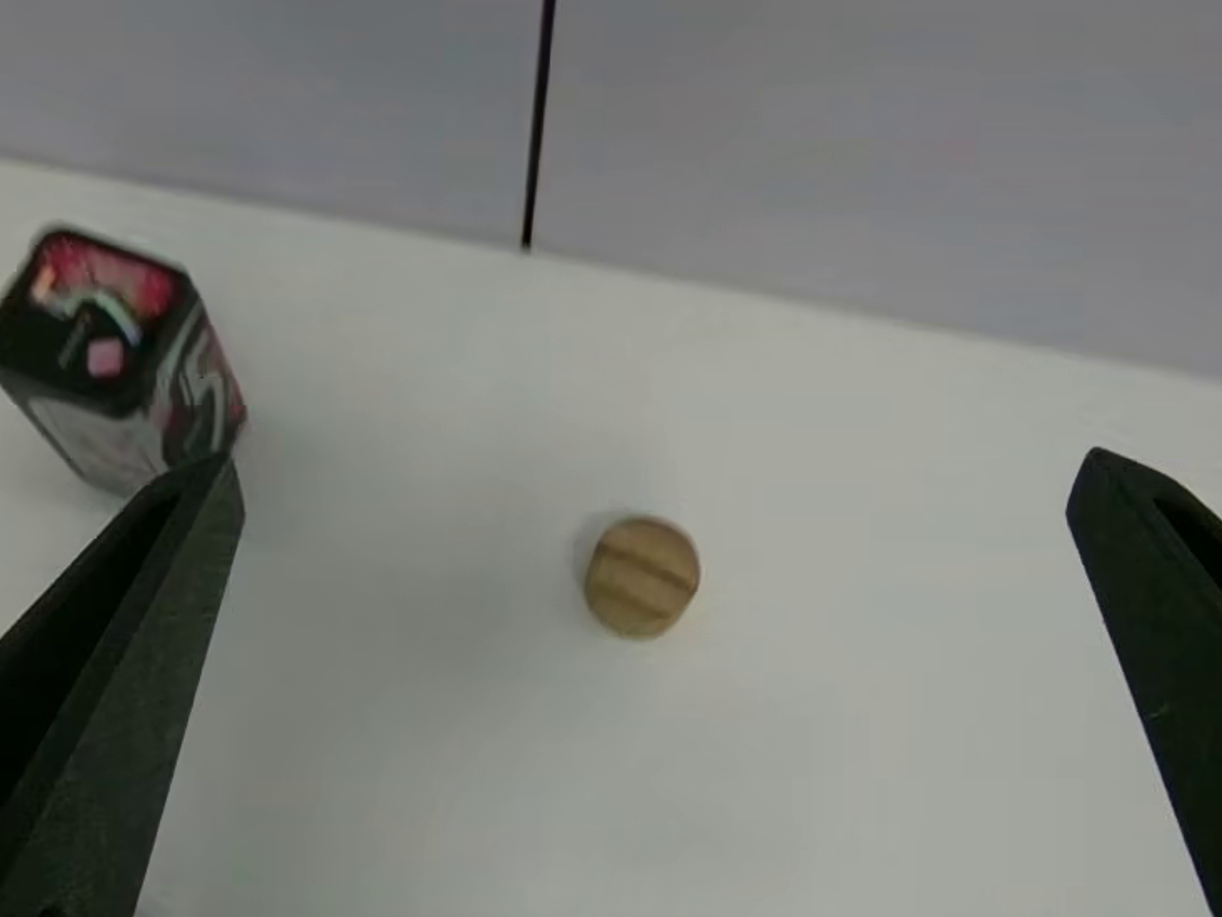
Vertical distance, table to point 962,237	5 cm.
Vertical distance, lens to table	32 cm.
